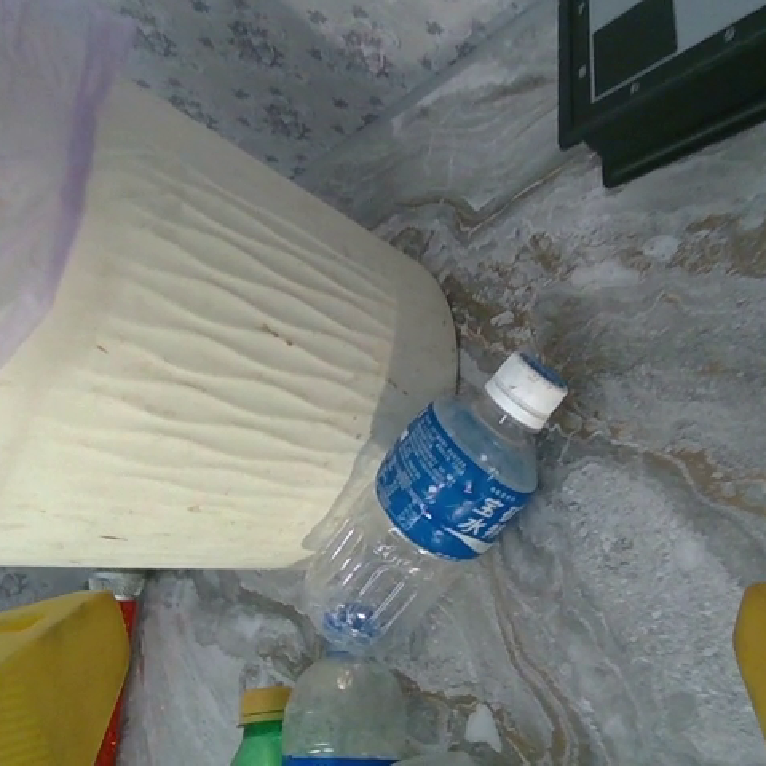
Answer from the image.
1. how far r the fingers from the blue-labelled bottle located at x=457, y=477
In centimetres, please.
16.8cm.
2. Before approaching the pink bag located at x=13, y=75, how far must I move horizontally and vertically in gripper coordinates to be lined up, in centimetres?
Left by 13.8cm and up by 7.7cm.
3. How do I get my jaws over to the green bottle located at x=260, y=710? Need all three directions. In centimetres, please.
Left by 9.1cm, down by 23.7cm and forward by 16.3cm.
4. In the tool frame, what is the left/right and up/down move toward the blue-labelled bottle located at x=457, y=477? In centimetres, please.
Right by 1.3cm and down by 7.5cm.
